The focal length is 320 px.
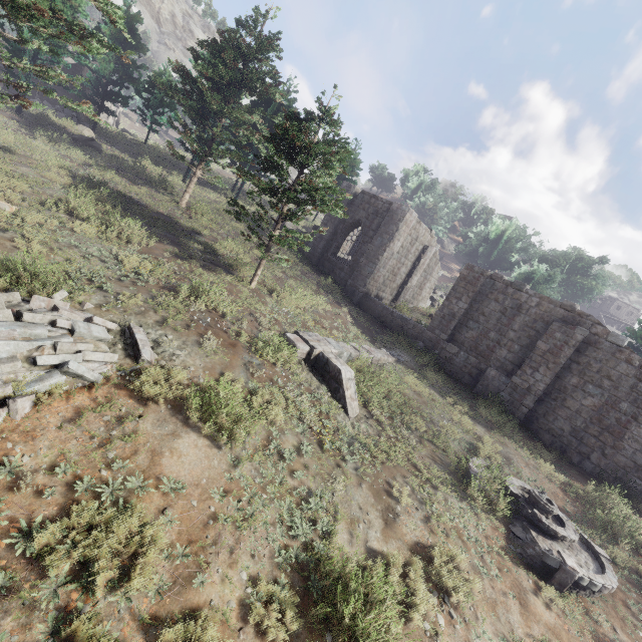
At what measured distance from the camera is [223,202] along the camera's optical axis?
88.0 feet

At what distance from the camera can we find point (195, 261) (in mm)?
12977

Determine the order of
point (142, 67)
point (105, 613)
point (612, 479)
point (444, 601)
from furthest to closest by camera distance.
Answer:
point (142, 67)
point (612, 479)
point (444, 601)
point (105, 613)

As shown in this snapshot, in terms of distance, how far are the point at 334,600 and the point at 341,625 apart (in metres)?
0.30

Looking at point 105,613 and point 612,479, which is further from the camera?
point 612,479

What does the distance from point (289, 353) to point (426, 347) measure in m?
11.2

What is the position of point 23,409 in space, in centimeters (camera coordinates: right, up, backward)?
(-463, -138, -500)

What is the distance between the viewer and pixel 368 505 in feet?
24.0

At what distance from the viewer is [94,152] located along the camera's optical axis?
2138 cm

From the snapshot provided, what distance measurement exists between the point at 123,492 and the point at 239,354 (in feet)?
14.8

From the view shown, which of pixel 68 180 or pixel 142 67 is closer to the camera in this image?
pixel 68 180

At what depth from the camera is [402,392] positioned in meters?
13.0

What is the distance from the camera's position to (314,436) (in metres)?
8.05

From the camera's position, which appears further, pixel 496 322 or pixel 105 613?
pixel 496 322

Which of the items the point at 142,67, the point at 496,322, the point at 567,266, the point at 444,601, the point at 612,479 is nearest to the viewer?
the point at 444,601

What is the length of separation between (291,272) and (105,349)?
40.4ft

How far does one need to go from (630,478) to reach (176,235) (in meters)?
21.6

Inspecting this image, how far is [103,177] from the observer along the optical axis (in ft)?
57.9

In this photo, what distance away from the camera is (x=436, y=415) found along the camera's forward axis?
1255 centimetres

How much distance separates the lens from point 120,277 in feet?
32.1

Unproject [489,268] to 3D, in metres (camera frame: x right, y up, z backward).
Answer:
(27.87, 8.74, -53.25)

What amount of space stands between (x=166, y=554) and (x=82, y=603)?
3.18 ft

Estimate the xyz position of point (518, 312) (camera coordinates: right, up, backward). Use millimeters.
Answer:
(9873, 427, -16078)
